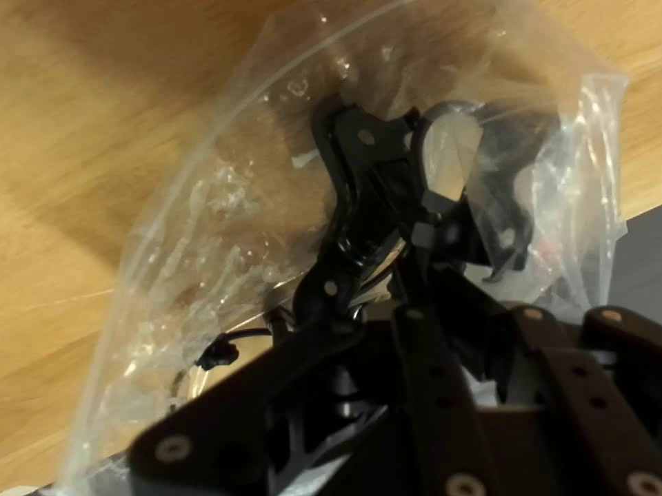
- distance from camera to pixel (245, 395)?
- About 9.6 cm
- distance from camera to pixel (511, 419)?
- About 9.0 cm
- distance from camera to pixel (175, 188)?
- About 18.8 cm
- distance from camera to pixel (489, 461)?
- About 7.3 cm
